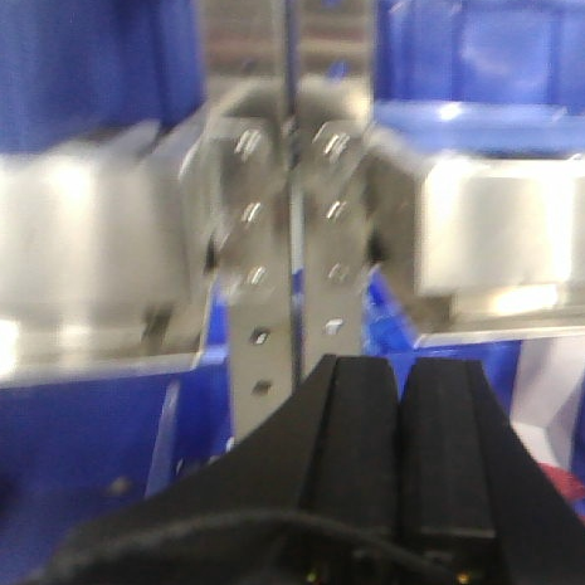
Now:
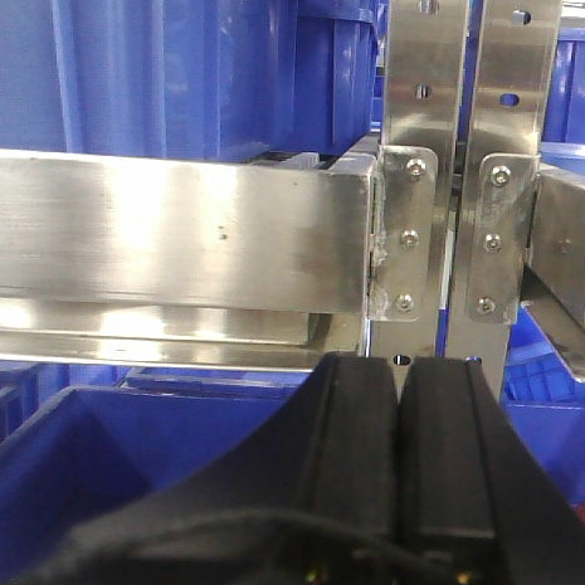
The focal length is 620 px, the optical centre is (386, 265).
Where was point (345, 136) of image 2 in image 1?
[189, 106]
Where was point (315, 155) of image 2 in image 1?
[155, 129]
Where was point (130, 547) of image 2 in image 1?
on the gripper
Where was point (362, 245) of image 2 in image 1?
[187, 242]
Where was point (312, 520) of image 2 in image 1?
on the gripper
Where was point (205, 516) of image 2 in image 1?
on the gripper
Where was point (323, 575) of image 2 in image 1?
on the gripper
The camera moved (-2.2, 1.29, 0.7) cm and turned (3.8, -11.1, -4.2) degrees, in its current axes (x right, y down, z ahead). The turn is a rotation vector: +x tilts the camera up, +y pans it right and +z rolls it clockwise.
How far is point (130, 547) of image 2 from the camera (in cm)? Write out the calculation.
Same point in image 1: it moves with the camera, so can't triangulate
Estimated depth: about 5.6 cm
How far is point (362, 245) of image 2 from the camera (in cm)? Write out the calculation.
Same point in image 1: (187, 242)
Lens distortion: small
Without the rotation = (187, 242) rotated by (-3.8, 11.1, 4.2) degrees = (314, 274)
Shift in x = 314 - 362 = -48 px
Pixels from centre = 314 - 386 = -72 px
Depth = (focal length * move right - pixels from centre * move ahead) / shift = (620 * (-2.2) - (-72) * 0.7) / (-48) = (-1364 - (-50.4)) / (-48) = -1313.6 / (-48) = 27.4 cm
